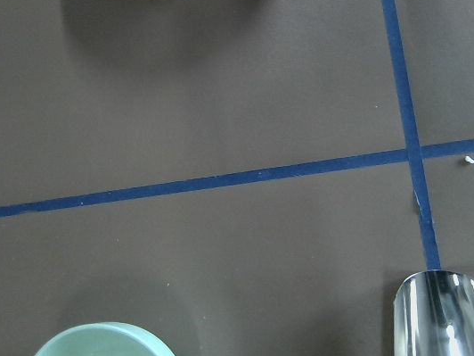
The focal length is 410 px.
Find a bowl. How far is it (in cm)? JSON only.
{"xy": [103, 347], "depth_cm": 34.4}
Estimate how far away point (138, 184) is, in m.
0.36
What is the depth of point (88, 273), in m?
0.36
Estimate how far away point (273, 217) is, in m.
0.34
